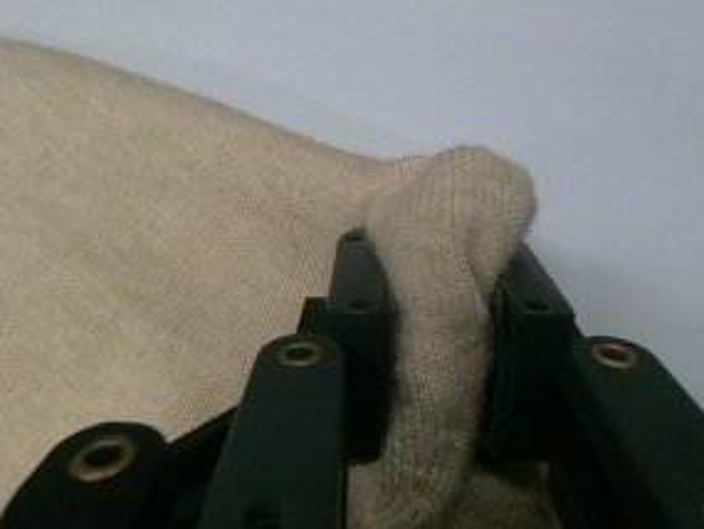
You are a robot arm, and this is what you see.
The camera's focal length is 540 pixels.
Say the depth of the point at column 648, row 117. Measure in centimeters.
14.3

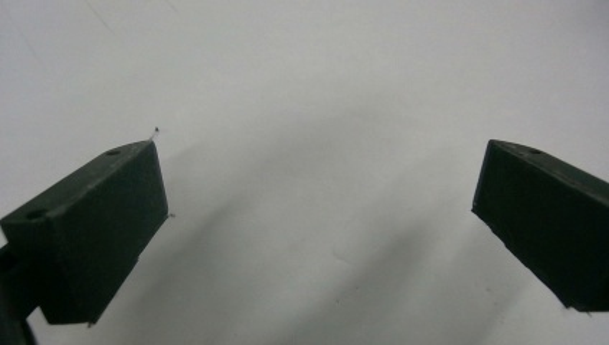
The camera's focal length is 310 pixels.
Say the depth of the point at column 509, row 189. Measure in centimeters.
7.9

